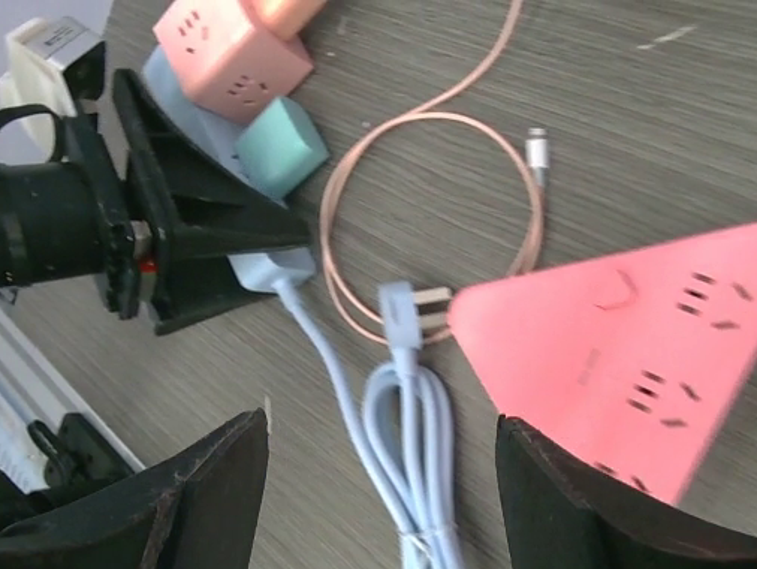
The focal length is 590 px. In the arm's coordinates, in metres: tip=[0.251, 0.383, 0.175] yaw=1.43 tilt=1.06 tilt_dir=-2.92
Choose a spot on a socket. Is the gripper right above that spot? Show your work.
Socket: at (623, 352)
Spot straight below the gripper: (554, 418)
Offset right in the image ≈ 0.038 m
Offset up in the image ≈ 0.028 m
Image right, in the arm's axes = (cos(yaw), sin(yaw)) = (cos(1.43), sin(1.43)) = (0.140, 0.990)
Image up, in the arm's axes = (-sin(yaw), cos(yaw)) = (-0.990, 0.140)
Move = offset right × image right + offset up × image up = 0.038 × (0.140, 0.990) + 0.028 × (-0.990, 0.140) = (-0.022, 0.042) m
Target = tip + move = (0.251, 0.383) + (-0.022, 0.042) = (0.229, 0.425) m
Length of the move = √((-0.022)² + 0.042²) = 0.047 m
Lined up (within 0.02 m)? 0.047 ≥ 0.02, so no
